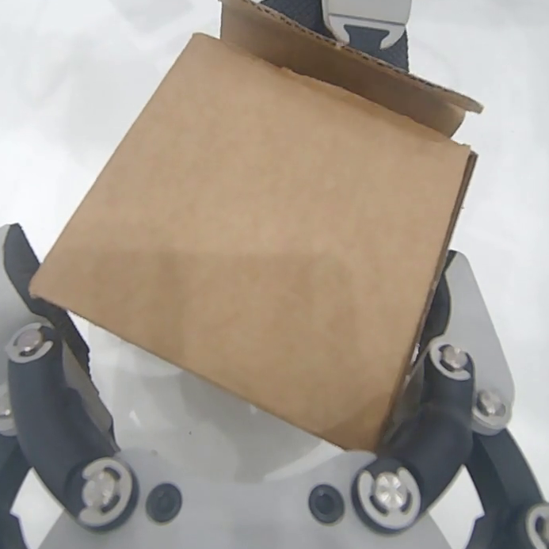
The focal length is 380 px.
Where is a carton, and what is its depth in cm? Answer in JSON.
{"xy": [264, 230], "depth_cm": 8.8}
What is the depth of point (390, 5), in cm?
8.9
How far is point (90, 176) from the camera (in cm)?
17.4
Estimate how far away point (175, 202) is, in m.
0.09
